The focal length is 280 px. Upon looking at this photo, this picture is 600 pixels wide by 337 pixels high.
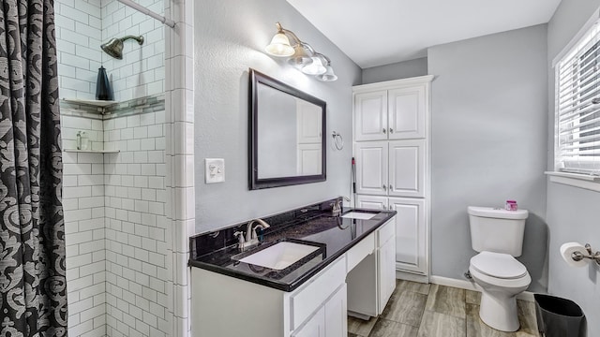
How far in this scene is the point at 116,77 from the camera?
5.72ft

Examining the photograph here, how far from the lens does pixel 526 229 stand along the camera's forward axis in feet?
8.32

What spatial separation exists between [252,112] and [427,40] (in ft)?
6.77

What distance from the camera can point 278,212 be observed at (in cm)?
198

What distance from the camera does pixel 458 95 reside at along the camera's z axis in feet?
9.16

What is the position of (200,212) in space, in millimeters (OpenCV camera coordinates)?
(-493, 220, 1400)

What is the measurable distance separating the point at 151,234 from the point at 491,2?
2.83 m

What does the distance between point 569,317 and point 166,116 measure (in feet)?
7.95

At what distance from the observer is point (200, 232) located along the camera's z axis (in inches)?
54.9

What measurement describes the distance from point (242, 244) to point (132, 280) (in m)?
0.73

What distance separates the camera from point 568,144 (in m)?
2.02

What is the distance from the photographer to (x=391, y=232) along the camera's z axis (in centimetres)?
245

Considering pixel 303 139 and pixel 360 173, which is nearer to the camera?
pixel 303 139

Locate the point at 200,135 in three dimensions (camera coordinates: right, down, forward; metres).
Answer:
(-0.49, -0.16, 1.40)

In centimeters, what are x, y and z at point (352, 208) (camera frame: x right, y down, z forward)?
(55, 41, 292)

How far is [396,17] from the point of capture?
2318mm

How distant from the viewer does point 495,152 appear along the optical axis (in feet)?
8.68

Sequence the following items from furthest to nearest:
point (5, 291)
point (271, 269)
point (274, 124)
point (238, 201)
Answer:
point (274, 124)
point (238, 201)
point (271, 269)
point (5, 291)

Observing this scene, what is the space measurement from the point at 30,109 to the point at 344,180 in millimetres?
2545

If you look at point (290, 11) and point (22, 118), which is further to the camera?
point (290, 11)

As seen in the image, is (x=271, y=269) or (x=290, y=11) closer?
(x=271, y=269)

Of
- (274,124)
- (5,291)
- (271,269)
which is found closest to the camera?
(5,291)

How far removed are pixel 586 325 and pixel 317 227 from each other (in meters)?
1.60
